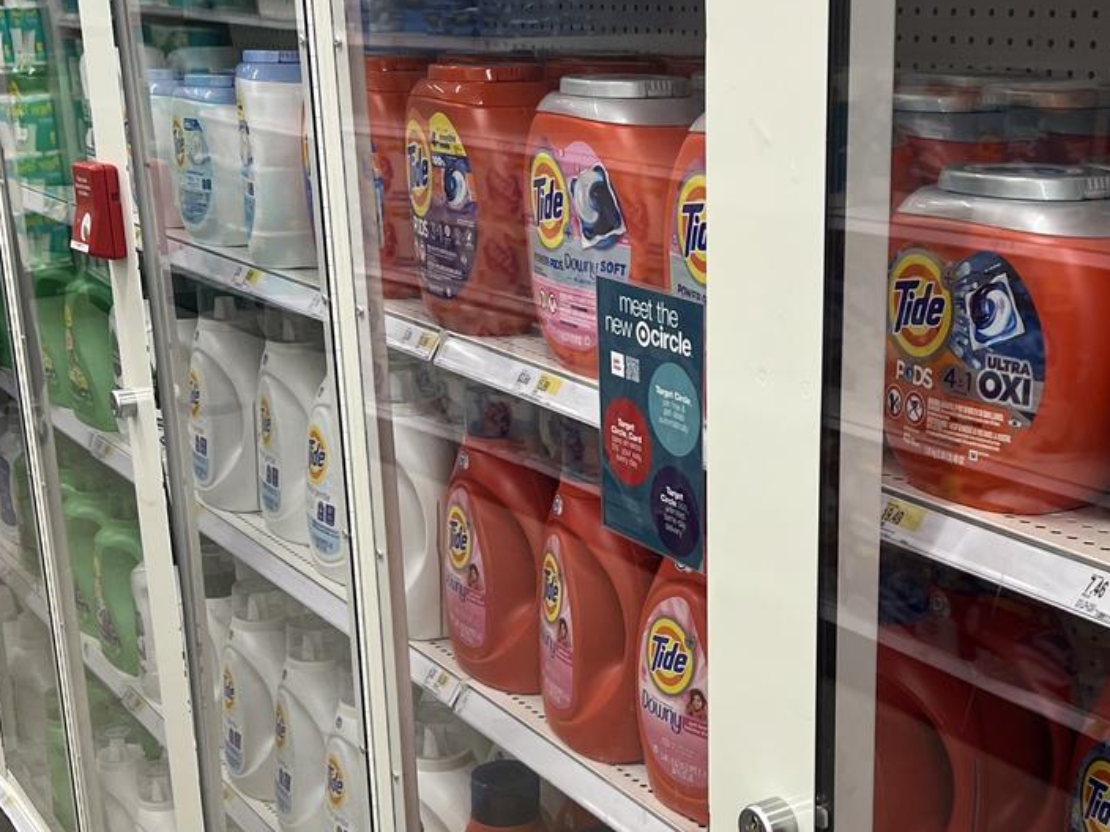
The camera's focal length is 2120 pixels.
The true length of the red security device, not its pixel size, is 0.3 feet.
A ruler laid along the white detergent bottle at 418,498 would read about 0.8 feet.
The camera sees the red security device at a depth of 7.2 feet.
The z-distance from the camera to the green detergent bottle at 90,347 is 8.9 feet.
